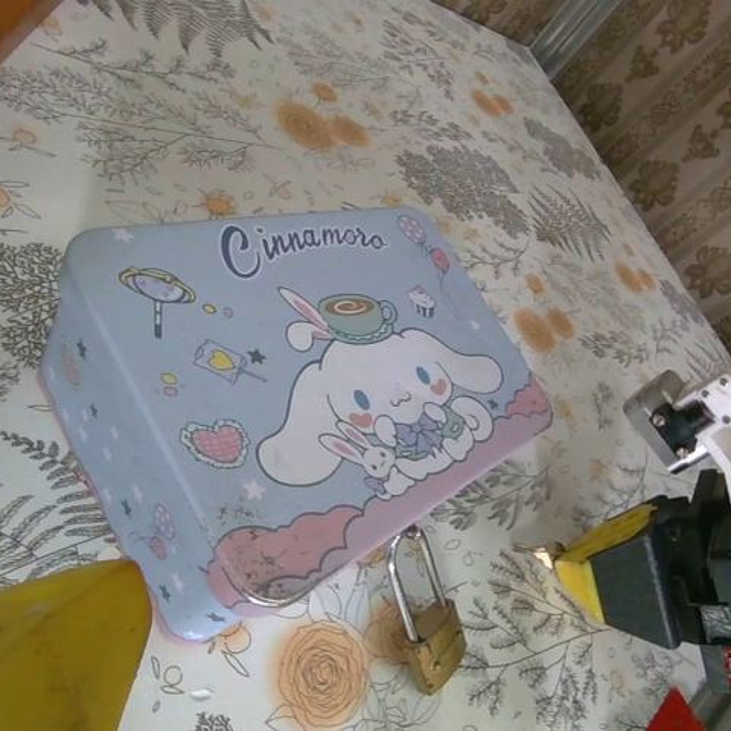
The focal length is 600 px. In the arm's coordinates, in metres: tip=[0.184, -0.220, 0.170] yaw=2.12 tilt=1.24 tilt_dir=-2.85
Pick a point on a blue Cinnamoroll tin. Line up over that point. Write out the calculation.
Blue Cinnamoroll tin: pixel (305, 395)
Spot straight below the gripper: (155, 726)
Error right in the picture ≈ 0.002 m
Error up in the picture ≈ 0.086 m
Picture right, in the arm's axes = (cos(yaw), sin(yaw)) = (cos(2.12), sin(2.12)) = (-0.522, 0.853)
Picture up, in the arm's axes = (-sin(yaw), cos(yaw)) = (-0.853, -0.522)
Move = error right × picture right + error up × picture up = 0.002 × (-0.522, 0.853) + 0.086 × (-0.853, -0.522) = (-0.074, -0.043) m
Target = tip + move = (0.184, -0.220) + (-0.074, -0.043) = (0.110, -0.263) m
Length of the move = √((-0.074)² + (-0.043)²) = 0.086 m
Lined up before moving (within 0.02 m)? 0.086 ≥ 0.02, so no
